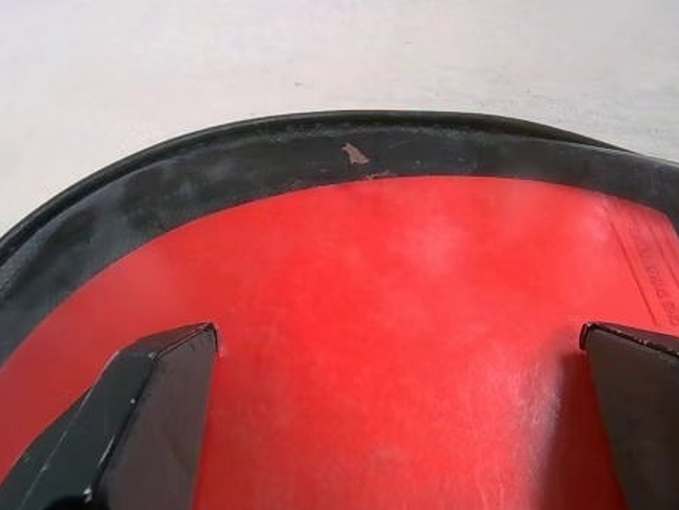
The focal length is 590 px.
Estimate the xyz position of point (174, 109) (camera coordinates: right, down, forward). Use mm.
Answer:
(-53, -47, 192)

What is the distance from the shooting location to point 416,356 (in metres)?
0.106

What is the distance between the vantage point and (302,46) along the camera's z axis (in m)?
0.215

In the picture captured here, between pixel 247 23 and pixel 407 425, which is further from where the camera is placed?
pixel 247 23

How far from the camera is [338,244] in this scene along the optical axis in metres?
0.125

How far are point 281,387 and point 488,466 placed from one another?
3.8 cm

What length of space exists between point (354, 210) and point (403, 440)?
0.178ft

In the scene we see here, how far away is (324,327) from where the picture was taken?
111mm

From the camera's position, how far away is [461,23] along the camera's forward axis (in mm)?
222

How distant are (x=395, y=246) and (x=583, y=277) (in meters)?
0.038

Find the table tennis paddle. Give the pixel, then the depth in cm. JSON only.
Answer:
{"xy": [397, 353], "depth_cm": 10.7}

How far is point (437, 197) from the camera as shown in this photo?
132 mm

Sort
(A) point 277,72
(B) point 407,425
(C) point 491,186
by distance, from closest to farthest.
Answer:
(B) point 407,425 → (C) point 491,186 → (A) point 277,72

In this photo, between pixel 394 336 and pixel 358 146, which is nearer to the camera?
pixel 394 336

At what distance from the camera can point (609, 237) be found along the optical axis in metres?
0.121

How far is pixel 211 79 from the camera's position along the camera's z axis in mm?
204

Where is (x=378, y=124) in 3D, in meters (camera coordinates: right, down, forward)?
(0.009, -0.031, 0.144)
